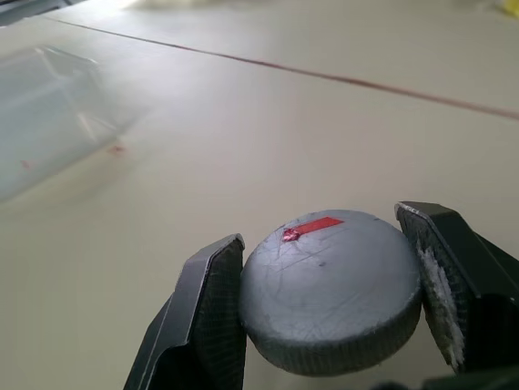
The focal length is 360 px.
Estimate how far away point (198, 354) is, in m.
0.06
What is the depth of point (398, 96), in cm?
19.6
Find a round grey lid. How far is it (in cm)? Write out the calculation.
Position in the image: (330, 292)
Edge pixels: (240, 293), (421, 293)
Apparent span = 421 - 240 = 181 px
Real span ≈ 4.0 cm
Depth = focal length * real span / apparent span = 360 * 4.0 / 181 = 8.0 cm
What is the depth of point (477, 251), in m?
0.07
